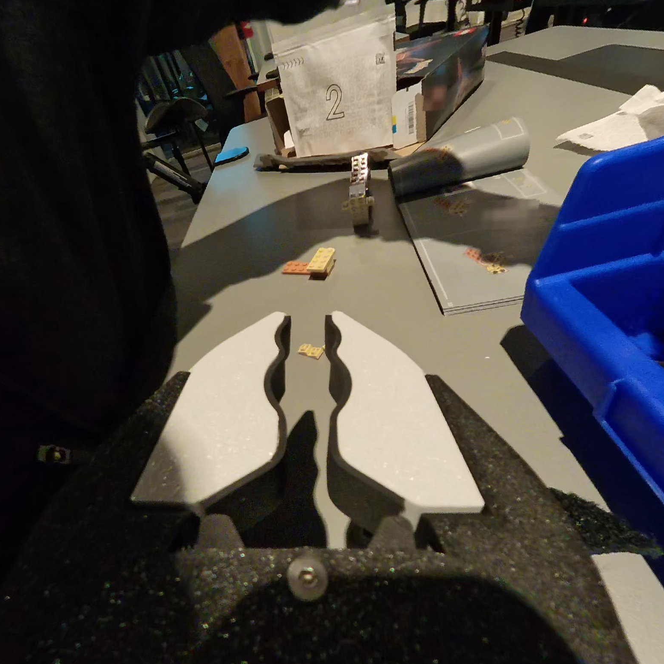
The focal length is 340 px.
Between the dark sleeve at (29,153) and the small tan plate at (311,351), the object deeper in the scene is the small tan plate.
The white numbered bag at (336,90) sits 471 mm from the camera.
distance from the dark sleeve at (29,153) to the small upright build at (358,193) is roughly 254 mm
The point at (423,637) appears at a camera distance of 44 mm.
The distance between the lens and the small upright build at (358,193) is 342 mm.
